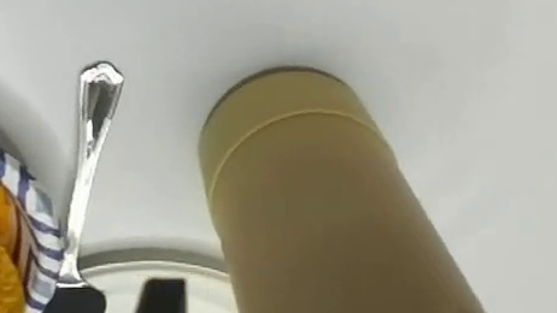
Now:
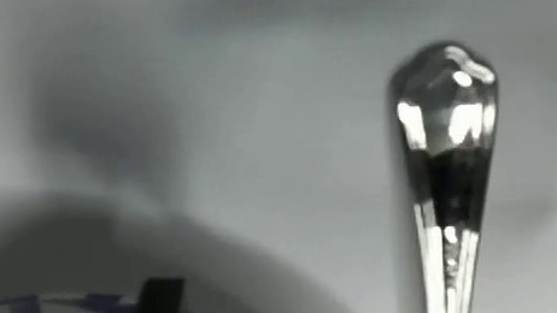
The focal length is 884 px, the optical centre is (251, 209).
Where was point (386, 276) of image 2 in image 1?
[66, 145]
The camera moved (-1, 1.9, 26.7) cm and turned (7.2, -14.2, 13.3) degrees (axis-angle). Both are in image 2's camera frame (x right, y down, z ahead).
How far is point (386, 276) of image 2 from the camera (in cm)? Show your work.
Same point in image 1: (66, 145)
Lens distortion: small
Without the rotation = (66, 145) rotated by (-7.2, 14.2, -13.3) degrees = (289, 274)
Parallax in x = 289 − 386 = -97 px
Pixels from centre = 289 − 251 = 38 px
Depth = (focal length × move right − pixels from centre × move ahead) ÷ parallax = (884 × (-1) − 38 × 26.7) ÷ (-97) = (-884 − 1014.6) ÷ (-97) = -1898.6 ÷ (-97) = 19.6 cm
